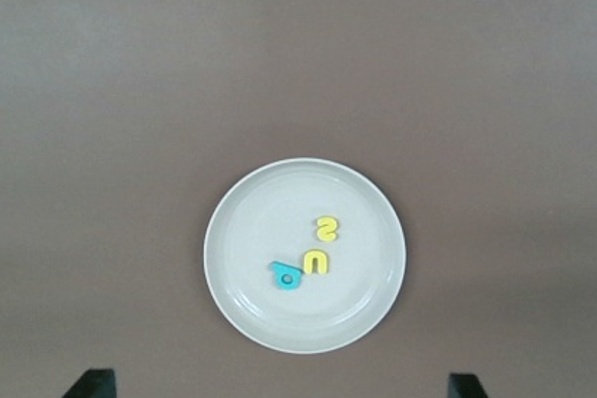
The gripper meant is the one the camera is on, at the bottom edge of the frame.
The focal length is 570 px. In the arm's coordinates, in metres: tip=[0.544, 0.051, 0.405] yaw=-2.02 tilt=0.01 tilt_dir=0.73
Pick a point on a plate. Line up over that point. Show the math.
Plate: at (306, 236)
Spot straight below the gripper: (312, 194)
Error right in the image: about -0.006 m
Error up in the image: about -0.043 m
Image right, in the arm's axes = (cos(yaw), sin(yaw)) = (cos(-2.02), sin(-2.02)) = (-0.434, -0.901)
Image up, in the arm's axes = (-sin(yaw), cos(yaw)) = (0.901, -0.434)
Move = error right * image right + error up * image up = -0.006 * (-0.434, -0.901) + (-0.043) * (0.901, -0.434) = (-0.036, 0.024) m
Goal = tip + move = (0.544, 0.051) + (-0.036, 0.024) = (0.508, 0.075) m
Length of the move = sqrt((-0.036)^2 + 0.024^2) = 0.043 m
Lined up to begin with (within 0.02 m)? 0.043 >= 0.02, so no
